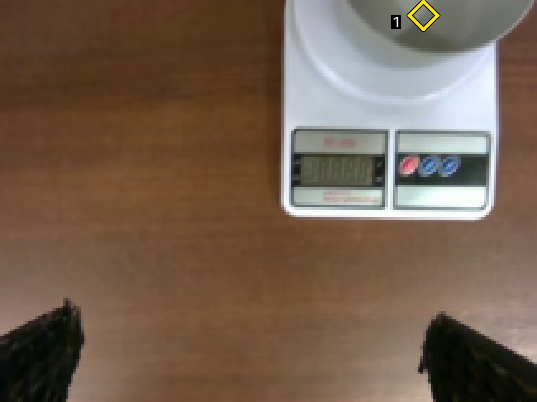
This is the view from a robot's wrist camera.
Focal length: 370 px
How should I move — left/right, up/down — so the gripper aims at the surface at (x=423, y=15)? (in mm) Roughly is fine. Right: 112 millimeters, then up: 78 millimeters.
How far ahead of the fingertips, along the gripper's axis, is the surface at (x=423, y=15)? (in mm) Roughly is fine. About 207 millimeters.
